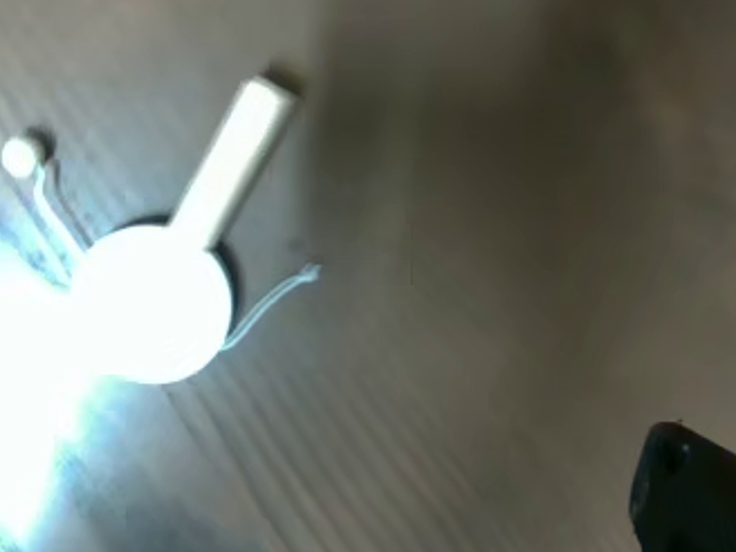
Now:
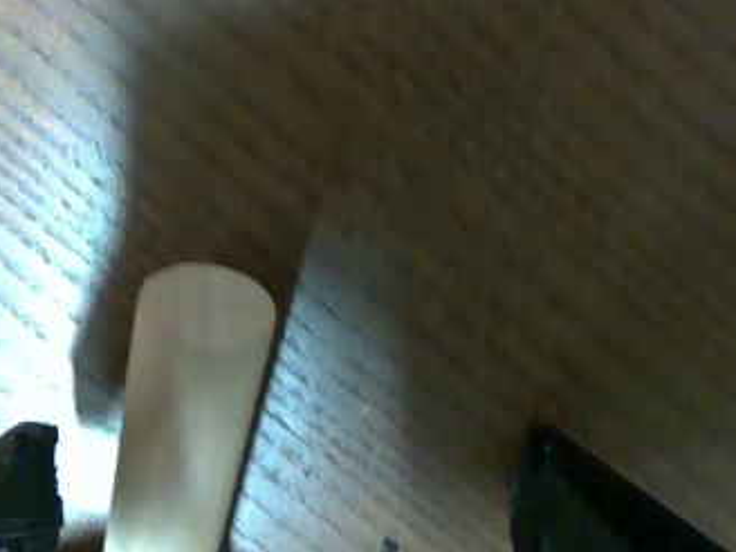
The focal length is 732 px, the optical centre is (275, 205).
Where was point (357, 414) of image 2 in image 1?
[298, 174]
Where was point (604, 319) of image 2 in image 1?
[401, 152]
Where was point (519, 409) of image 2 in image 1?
[362, 185]
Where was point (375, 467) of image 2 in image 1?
[299, 202]
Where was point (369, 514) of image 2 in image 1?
[290, 226]
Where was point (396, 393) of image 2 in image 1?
[316, 168]
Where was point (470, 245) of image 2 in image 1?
[359, 110]
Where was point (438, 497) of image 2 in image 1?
[321, 221]
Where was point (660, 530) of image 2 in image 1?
on the gripper
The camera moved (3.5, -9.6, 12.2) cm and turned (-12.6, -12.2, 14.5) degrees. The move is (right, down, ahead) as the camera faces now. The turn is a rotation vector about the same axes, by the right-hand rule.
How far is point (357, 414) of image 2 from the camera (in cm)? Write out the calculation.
In image 1: (298, 174)
Lens distortion: small
Without the rotation = (298, 174) rotated by (12.6, 12.2, -14.5) degrees = (430, -19)
Shift in y = -19 - 414 = -433 px
Pixels from centre = -19 - 205 = -224 px
Depth = (focal length * move down - pixels from centre * move ahead) / shift = (732 * (-9.6) - (-224) * 12.2) / (-433) = (-7027.2 - (-2732.8)) / (-433) = -4294.4 / (-433) = 9.9 cm
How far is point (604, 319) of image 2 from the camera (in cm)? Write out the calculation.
In image 1: (401, 152)
Lens distortion: small
Without the rotation = (401, 152) rotated by (12.6, 12.2, -14.5) degrees = (538, -78)
Shift in y = -78 - 319 = -397 px
Pixels from centre = -78 - 205 = -283 px
Depth = (focal length * move down - pixels from centre * move ahead) / shift = (732 * (-9.6) - (-283) * 12.2) / (-397) = (-7027.2 - (-3452.6)) / (-397) = -3574.6 / (-397) = 9.0 cm
